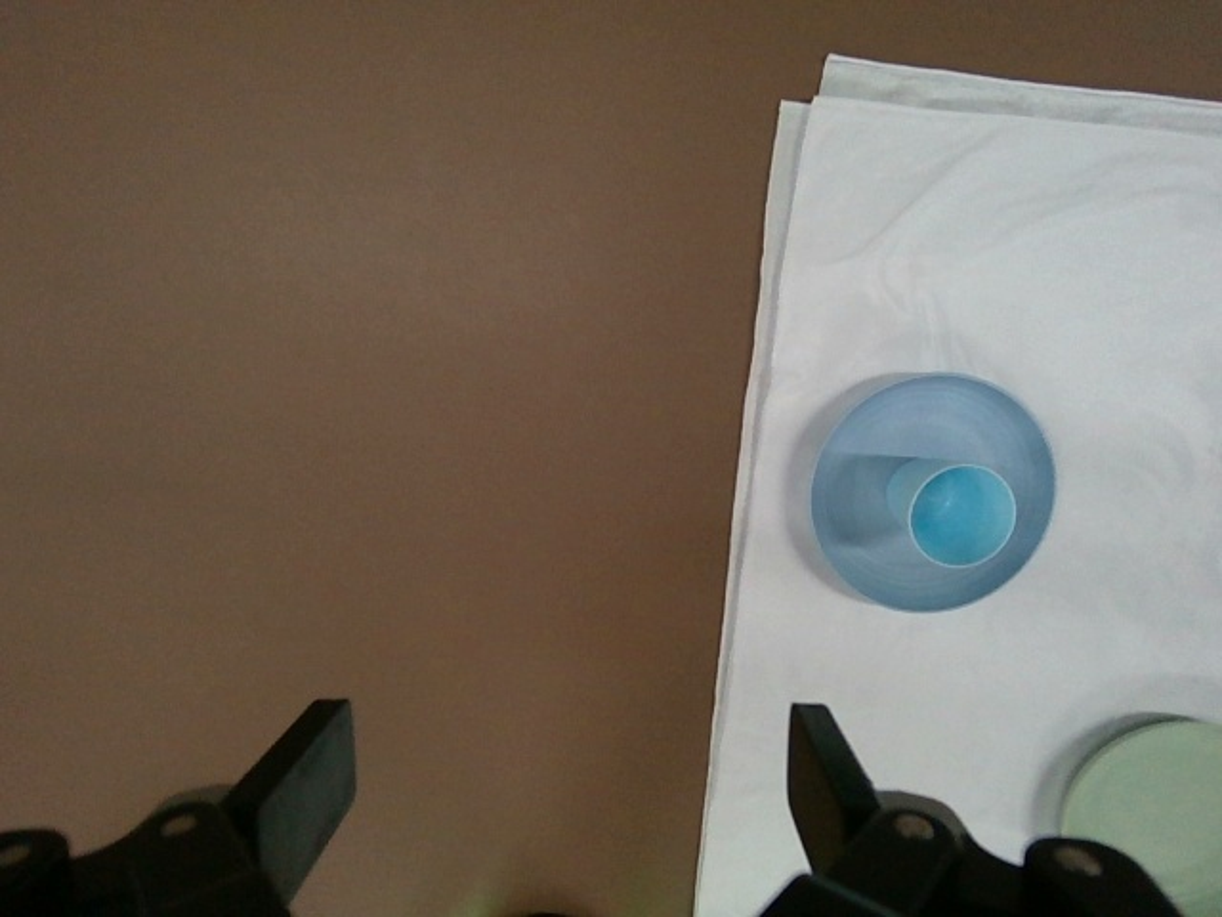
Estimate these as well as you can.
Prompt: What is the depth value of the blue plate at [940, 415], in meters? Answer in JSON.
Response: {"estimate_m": 0.597}

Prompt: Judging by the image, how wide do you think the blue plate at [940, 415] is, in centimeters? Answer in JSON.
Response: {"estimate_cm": 19.8}

